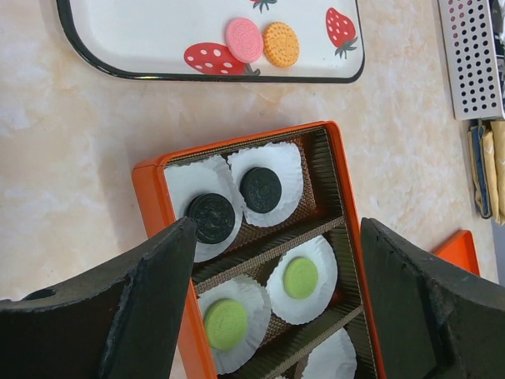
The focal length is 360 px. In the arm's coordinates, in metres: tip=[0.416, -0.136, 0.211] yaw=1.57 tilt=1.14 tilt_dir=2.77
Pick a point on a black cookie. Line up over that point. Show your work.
Black cookie: pixel (259, 187)
Going straight down, the gripper lands at: (135, 228)
Gap right in the picture ≈ 0.114 m
Gap up in the picture ≈ 0.041 m
Picture right, in the arm's axes = (cos(yaw), sin(yaw)) = (cos(1.57), sin(1.57)) = (0.001, 1.000)
Picture up, in the arm's axes = (-sin(yaw), cos(yaw)) = (-1.000, 0.001)
Move = gap right × picture right + gap up × picture up = 0.114 × (0.001, 1.000) + 0.041 × (-1.000, 0.001) = (-0.041, 0.114) m
Goal = tip + move = (0.416, -0.136) + (-0.041, 0.114) = (0.375, -0.022) m
Distance to move = √((-0.041)² + 0.114²) = 0.121 m
Lined up already (within 0.02 m)? 0.121 ≥ 0.02, so no
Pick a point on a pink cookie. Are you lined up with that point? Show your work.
Pink cookie: pixel (242, 37)
Going straight down, the gripper lands at: (135, 228)
Gap right in the picture ≈ 0.091 m
Gap up in the picture ≈ 0.195 m
Picture right, in the arm's axes = (cos(yaw), sin(yaw)) = (cos(1.57), sin(1.57)) = (0.001, 1.000)
Picture up, in the arm's axes = (-sin(yaw), cos(yaw)) = (-1.000, 0.001)
Move = gap right × picture right + gap up × picture up = 0.091 × (0.001, 1.000) + 0.195 × (-1.000, 0.001) = (-0.195, 0.091) m
Goal = tip + move = (0.416, -0.136) + (-0.195, 0.091) = (0.221, -0.045) m
Distance to move = √((-0.195)² + 0.091²) = 0.215 m
Lined up (within 0.02 m)? 0.215 ≥ 0.02, so no
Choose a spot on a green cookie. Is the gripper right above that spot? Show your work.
Green cookie: pixel (225, 316)
Going straight down, the gripper lands at: (135, 228)
Gap right in the picture ≈ 0.083 m
Gap up in the picture ≈ -0.080 m
Picture right, in the arm's axes = (cos(yaw), sin(yaw)) = (cos(1.57), sin(1.57)) = (0.001, 1.000)
Picture up, in the arm's axes = (-sin(yaw), cos(yaw)) = (-1.000, 0.001)
Move = gap right × picture right + gap up × picture up = 0.083 × (0.001, 1.000) + (-0.080) × (-1.000, 0.001) = (0.080, 0.083) m
Goal = tip + move = (0.416, -0.136) + (0.080, 0.083) = (0.496, -0.053) m
Distance to move = √(0.080² + 0.083²) = 0.115 m
Lined up (within 0.02 m)? 0.115 ≥ 0.02, so no
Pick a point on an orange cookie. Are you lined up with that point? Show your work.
Orange cookie: pixel (282, 46)
Going straight down, the gripper lands at: (135, 228)
Gap right in the picture ≈ 0.137 m
Gap up in the picture ≈ 0.197 m
Picture right, in the arm's axes = (cos(yaw), sin(yaw)) = (cos(1.57), sin(1.57)) = (0.001, 1.000)
Picture up, in the arm's axes = (-sin(yaw), cos(yaw)) = (-1.000, 0.001)
Move = gap right × picture right + gap up × picture up = 0.137 × (0.001, 1.000) + 0.197 × (-1.000, 0.001) = (-0.197, 0.137) m
Goal = tip + move = (0.416, -0.136) + (-0.197, 0.137) = (0.219, 0.001) m
Distance to move = √((-0.197)² + 0.137²) = 0.240 m
Lined up (within 0.02 m)? 0.240 ≥ 0.02, so no
